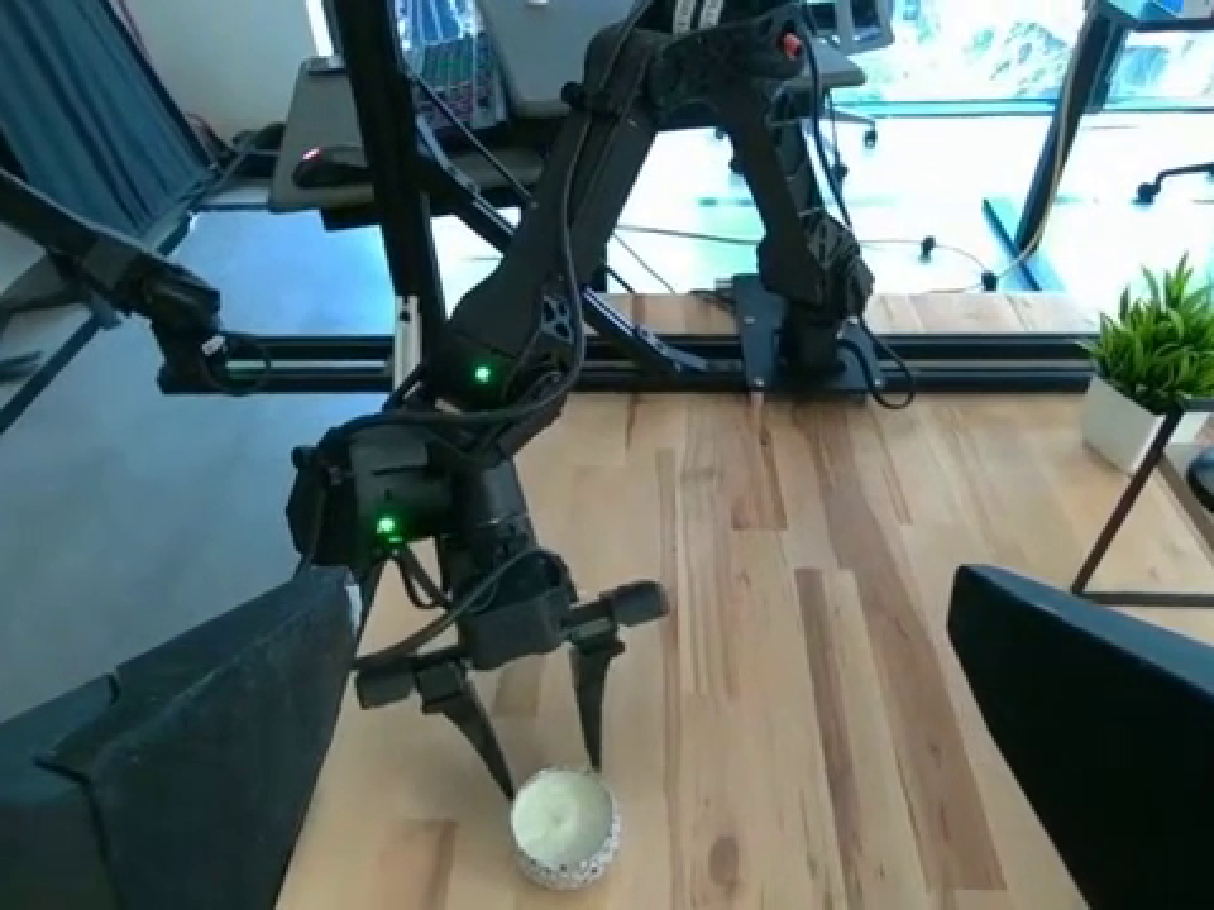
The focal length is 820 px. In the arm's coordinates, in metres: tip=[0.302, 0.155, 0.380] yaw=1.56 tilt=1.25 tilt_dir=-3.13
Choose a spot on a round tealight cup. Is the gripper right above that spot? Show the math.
Round tealight cup: pixel (562, 810)
Going straight down, the gripper lands: below the image
Offset right in the image ≈ -0.061 m
Offset up in the image ≈ 0.160 m
Image right, in the arm's axes = (cos(yaw), sin(yaw)) = (cos(1.56), sin(1.56)) = (0.011, 1.000)
Image up, in the arm's axes = (-sin(yaw), cos(yaw)) = (-1.000, 0.011)
Move = offset right × image right + offset up × image up = -0.061 × (0.011, 1.000) + 0.160 × (-1.000, 0.011) = (-0.161, -0.059) m
Target = tip + move = (0.302, 0.155) + (-0.161, -0.059) = (0.141, 0.096) m
Length of the move = √((-0.161)² + (-0.059)²) = 0.171 m
Lined up (within 0.02 m)? 0.171 ≥ 0.02, so no
